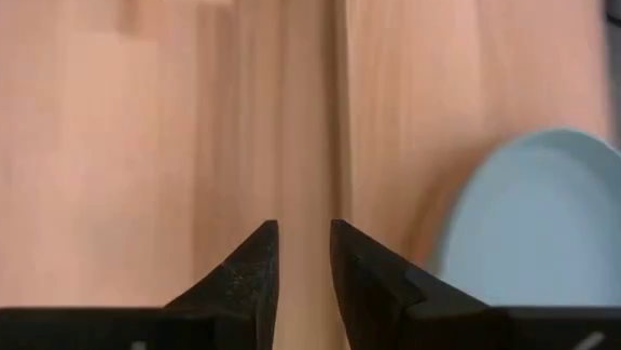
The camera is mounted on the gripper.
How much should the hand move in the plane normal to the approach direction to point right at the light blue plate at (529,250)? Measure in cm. 14.5 cm right / 6.4 cm down
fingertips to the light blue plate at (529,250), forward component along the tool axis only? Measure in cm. 8.8 cm
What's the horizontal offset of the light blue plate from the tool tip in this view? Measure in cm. 14.5 cm right
